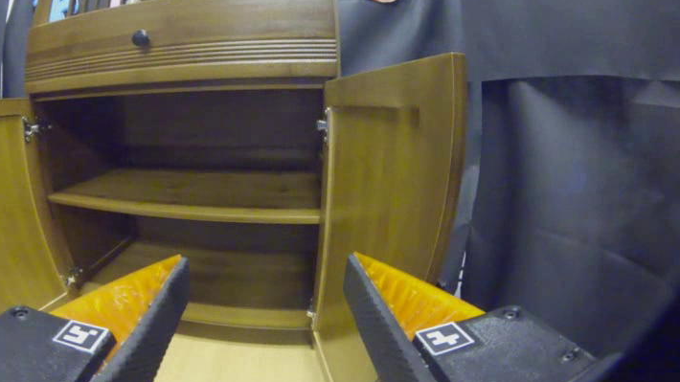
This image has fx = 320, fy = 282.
Find the distance between the cabinet near 191,39 and the spot at pixel 126,200. Use cm. It may not be in the frame, in which case answer null. approximately 28.0 cm
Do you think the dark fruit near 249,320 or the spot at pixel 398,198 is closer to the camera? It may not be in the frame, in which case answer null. null
Point to the inner shelf. It may not be in the frame, in which case answer null. 194,192
